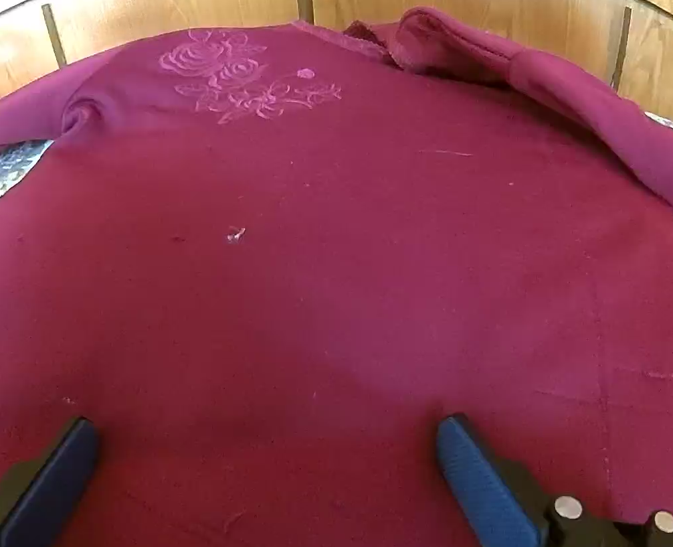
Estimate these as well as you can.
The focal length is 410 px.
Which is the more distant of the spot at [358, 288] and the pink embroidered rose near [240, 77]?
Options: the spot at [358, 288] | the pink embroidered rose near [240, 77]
the pink embroidered rose near [240, 77]
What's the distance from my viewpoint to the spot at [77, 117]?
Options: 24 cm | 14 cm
24 cm
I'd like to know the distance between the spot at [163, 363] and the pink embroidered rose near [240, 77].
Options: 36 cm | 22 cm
22 cm
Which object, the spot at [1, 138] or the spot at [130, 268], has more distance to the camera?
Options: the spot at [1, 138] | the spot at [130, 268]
the spot at [1, 138]
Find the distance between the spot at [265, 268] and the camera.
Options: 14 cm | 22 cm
14 cm
